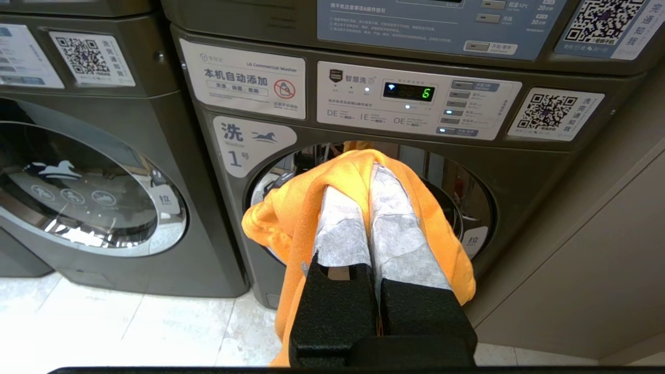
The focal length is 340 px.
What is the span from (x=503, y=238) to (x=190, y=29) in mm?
734

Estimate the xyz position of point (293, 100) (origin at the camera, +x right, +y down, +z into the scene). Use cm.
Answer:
(-6.3, -13.3, 52.2)

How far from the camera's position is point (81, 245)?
3.095 feet

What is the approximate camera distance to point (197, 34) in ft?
1.543

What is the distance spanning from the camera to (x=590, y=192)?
0.629 metres

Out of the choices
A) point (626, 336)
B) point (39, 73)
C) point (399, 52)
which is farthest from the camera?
point (626, 336)

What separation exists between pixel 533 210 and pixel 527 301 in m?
0.386

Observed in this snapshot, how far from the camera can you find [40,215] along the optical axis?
2.904 ft

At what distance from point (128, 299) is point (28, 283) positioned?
14.95 inches

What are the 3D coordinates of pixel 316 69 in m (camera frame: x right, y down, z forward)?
(-0.025, -0.165, 0.475)

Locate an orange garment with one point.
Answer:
(280, 218)

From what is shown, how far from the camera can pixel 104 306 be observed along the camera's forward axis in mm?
1194

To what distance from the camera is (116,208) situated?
33.32 inches

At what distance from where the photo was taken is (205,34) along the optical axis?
1.538ft

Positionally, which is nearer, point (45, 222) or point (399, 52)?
point (399, 52)

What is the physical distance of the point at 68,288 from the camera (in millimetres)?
1229

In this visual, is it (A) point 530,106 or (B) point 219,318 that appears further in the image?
(B) point 219,318

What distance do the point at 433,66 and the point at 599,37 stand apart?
0.656 feet
